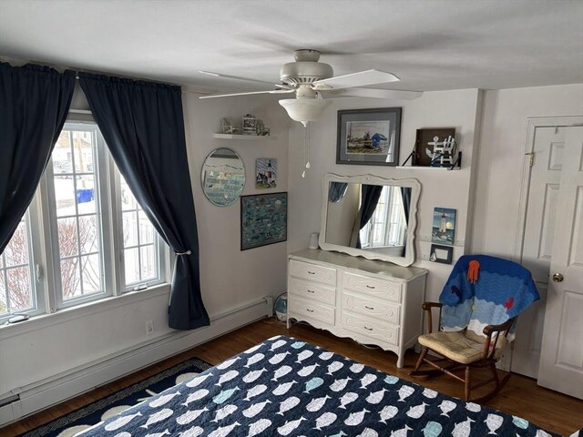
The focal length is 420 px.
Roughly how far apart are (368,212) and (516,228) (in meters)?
1.33

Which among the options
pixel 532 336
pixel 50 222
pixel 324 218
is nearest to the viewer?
pixel 50 222

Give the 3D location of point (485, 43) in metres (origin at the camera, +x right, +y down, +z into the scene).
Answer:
(0.91, -0.82, 1.97)

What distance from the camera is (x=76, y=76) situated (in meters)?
2.94

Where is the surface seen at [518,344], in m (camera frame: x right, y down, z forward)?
(1.94, 1.08, 3.59)

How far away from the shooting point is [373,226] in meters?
4.19

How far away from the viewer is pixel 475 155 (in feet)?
11.8

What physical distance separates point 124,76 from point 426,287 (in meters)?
3.15

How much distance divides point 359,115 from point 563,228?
2019mm

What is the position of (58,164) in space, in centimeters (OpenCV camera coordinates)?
(-168, -39, 302)

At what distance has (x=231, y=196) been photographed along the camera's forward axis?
4.21m

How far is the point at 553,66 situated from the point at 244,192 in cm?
282

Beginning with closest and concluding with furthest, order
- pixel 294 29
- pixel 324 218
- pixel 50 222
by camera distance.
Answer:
pixel 294 29, pixel 50 222, pixel 324 218

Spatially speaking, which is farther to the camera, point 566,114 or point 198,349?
point 198,349

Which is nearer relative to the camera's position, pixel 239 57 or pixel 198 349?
pixel 239 57

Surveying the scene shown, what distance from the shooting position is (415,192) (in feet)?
12.7

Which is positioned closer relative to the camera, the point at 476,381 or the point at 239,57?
the point at 239,57

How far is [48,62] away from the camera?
277cm

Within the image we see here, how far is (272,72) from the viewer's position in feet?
9.38

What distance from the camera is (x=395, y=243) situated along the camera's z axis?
404cm

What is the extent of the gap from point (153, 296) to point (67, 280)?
714mm

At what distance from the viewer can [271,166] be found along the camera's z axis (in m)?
4.58

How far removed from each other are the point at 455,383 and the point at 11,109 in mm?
3809
